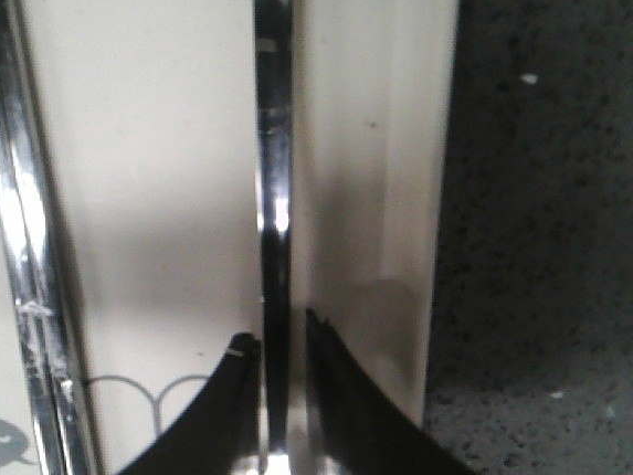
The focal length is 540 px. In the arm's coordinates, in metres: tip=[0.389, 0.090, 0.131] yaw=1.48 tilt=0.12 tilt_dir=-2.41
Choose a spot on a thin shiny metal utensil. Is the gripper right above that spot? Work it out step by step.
Thin shiny metal utensil: at (52, 371)
Going straight down, the gripper lands at: (293, 349)
Gap right in the picture ~ -0.059 m
Gap up in the picture ~ -0.006 m
Picture right, in the arm's axes = (cos(yaw), sin(yaw)) = (cos(1.48), sin(1.48)) = (0.091, 0.996)
Picture up, in the arm's axes = (-sin(yaw), cos(yaw)) = (-0.996, 0.091)
Move = gap right * picture right + gap up * picture up = -0.059 * (0.091, 0.996) + (-0.006) * (-0.996, 0.091) = (0.001, -0.059) m
Goal = tip + move = (0.389, 0.090) + (0.001, -0.059) = (0.390, 0.031) m
Length of the move = sqrt(0.001**2 + (-0.059)**2) = 0.059 m
Lined up (within 0.02 m)? 0.059 >= 0.02, so no
